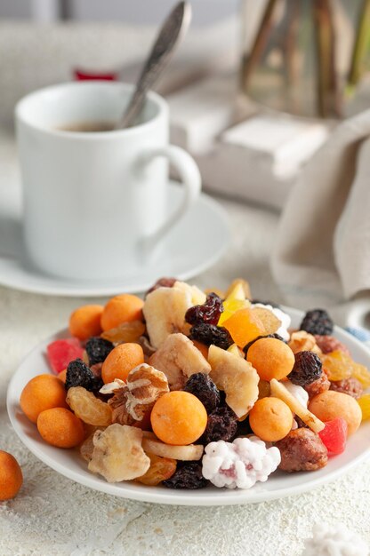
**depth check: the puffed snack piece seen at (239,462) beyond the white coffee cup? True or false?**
false

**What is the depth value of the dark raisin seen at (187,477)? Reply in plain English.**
The estimated depth of the dark raisin seen at (187,477) from the camera is 15 inches.

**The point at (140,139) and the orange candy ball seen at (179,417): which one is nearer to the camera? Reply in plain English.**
Between the orange candy ball seen at (179,417) and the point at (140,139), the nearer to the camera turns out to be the orange candy ball seen at (179,417).

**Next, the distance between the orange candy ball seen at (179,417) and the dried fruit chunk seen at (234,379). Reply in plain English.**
distance from the orange candy ball seen at (179,417) to the dried fruit chunk seen at (234,379) is roughly 1 inch

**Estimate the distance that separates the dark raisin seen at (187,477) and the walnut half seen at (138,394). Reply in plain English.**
Between the dark raisin seen at (187,477) and the walnut half seen at (138,394), the distance is 1 inch.

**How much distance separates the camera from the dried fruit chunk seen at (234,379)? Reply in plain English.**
The image puts the dried fruit chunk seen at (234,379) at a depth of 16 inches.

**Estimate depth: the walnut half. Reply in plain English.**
From the lens, the walnut half is about 16 inches away.

